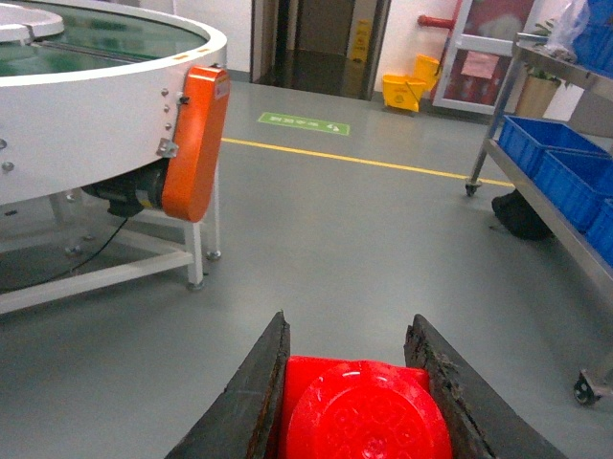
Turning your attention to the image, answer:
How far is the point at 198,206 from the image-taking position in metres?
1.152

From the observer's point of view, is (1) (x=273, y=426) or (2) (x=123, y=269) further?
(2) (x=123, y=269)

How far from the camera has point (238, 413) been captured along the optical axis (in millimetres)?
63

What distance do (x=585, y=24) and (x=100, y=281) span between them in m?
2.271

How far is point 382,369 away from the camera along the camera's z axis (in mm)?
74

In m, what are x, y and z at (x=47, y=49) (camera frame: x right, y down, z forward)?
(-0.795, -0.572, 1.152)

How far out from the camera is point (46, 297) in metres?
1.193

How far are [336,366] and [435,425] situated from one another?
0.068 feet

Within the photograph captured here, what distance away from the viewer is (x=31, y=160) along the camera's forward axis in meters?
0.794

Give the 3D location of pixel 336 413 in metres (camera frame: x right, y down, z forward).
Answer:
(0.004, 0.031, 0.067)

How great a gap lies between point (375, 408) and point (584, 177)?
7.262 ft

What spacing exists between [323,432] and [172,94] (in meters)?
1.113

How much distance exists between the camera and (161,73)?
0.970 metres

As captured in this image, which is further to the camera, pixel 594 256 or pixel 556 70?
pixel 556 70

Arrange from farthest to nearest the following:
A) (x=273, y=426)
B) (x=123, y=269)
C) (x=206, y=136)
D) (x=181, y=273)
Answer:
(x=181, y=273), (x=123, y=269), (x=206, y=136), (x=273, y=426)

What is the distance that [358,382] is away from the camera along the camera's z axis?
7.1 centimetres

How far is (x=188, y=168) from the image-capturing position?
42.43 inches

